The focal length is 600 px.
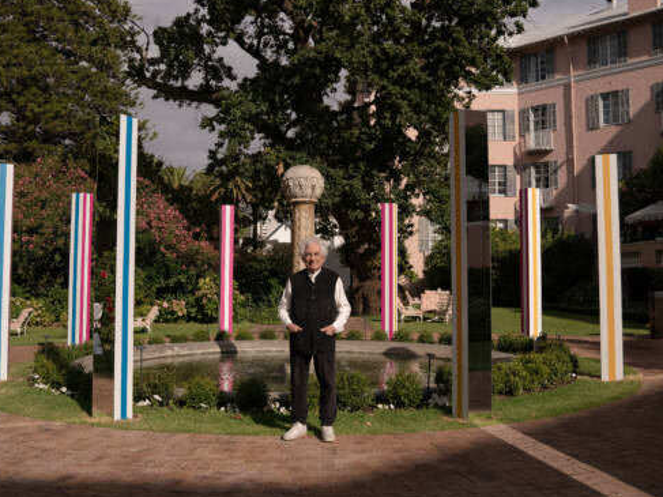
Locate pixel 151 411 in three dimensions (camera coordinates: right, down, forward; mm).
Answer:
(-2197, 1995, 7271)

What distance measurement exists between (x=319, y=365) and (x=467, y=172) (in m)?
2.99

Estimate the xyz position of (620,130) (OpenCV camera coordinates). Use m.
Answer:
(16.26, -6.69, 34.61)

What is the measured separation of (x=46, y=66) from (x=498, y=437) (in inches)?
1185

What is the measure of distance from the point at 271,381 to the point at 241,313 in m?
12.0

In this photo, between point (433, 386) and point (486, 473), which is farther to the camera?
point (433, 386)

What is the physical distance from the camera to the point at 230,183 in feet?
71.9

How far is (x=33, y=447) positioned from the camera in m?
5.78

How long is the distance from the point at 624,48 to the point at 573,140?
5.62 metres

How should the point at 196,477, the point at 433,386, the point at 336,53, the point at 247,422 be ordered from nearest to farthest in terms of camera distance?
the point at 196,477 < the point at 247,422 < the point at 433,386 < the point at 336,53

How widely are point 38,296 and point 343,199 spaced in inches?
481

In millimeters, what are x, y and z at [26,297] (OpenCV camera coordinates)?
(-11216, 1806, 21620)

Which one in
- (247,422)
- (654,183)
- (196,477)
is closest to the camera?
(196,477)

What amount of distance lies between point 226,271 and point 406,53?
30.8ft

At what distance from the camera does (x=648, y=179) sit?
29319 mm

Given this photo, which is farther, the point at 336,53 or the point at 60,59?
the point at 60,59

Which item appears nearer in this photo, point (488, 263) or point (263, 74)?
point (488, 263)

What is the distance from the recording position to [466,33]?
2024 cm

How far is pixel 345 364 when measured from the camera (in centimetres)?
1106

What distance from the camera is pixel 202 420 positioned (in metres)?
6.83

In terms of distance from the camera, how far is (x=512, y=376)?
27.3 ft

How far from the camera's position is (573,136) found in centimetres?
3599

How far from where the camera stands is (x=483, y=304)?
7.22m
